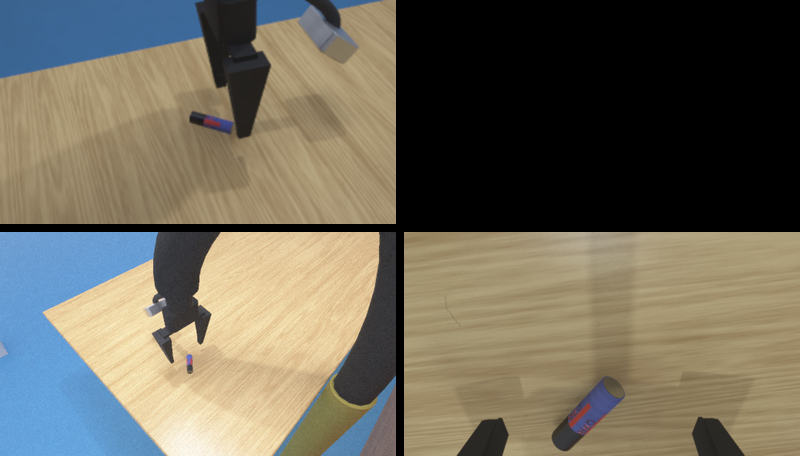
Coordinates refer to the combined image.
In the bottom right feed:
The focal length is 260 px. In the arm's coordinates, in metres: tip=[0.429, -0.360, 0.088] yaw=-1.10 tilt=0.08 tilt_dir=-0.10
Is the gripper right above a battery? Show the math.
Battery: at (588, 413)
Going straight down, the gripper lands at: (598, 393)
Offset right in the image ≈ -0.006 m
Offset up in the image ≈ -0.012 m
Image right, in the arm's axes = (cos(yaw), sin(yaw)) = (cos(-1.10), sin(-1.10)) = (0.454, -0.891)
Image up, in the arm's axes = (-sin(yaw), cos(yaw)) = (0.891, 0.454)
Move = offset right × image right + offset up × image up = -0.006 × (0.454, -0.891) + (-0.012) × (0.891, 0.454) = (-0.013, 0.000) m
Goal = tip + move = (0.429, -0.360) + (-0.013, 0.000) = (0.416, -0.360) m
Distance to move = √((-0.013)² + 0.000²) = 0.013 m
Lined up (within 0.02 m)? 0.013 < 0.02, so yes
